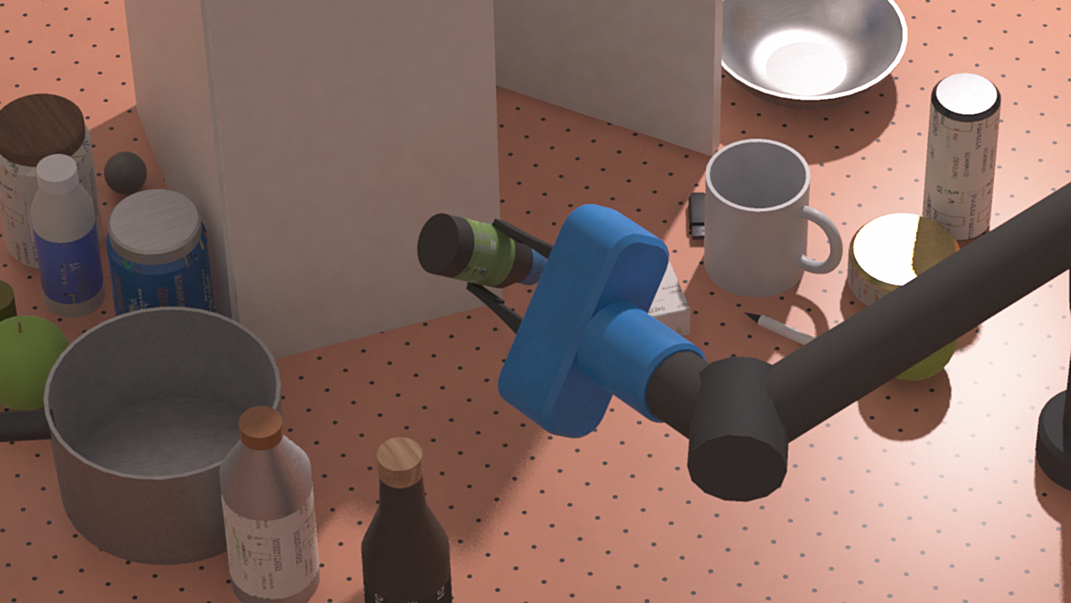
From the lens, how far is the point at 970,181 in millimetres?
3047

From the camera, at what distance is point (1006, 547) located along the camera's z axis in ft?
9.440

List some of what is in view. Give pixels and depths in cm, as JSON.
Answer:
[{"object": "jar", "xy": [158, 253], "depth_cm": 292.8}, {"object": "ball", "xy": [125, 172], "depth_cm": 312.5}]

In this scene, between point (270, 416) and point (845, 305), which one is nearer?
point (270, 416)

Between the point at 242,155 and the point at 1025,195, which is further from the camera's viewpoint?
the point at 1025,195

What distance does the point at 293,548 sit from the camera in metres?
2.804

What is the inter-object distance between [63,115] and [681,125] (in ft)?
1.607

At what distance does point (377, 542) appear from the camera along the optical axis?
267.9 cm

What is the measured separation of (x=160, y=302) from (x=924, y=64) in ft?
2.242

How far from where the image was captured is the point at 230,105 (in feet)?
9.280

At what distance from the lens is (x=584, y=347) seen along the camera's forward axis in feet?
8.893

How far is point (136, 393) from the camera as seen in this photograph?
2.977 metres

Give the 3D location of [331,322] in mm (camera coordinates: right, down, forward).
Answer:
(-154, 16, 3014)

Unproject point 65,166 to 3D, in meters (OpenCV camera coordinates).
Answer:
(-0.350, -0.101, 2.976)

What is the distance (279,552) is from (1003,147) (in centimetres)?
72.6

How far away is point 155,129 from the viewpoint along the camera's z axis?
3141 millimetres

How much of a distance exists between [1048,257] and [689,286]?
0.454 metres

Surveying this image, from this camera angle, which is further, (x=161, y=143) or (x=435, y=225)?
(x=161, y=143)
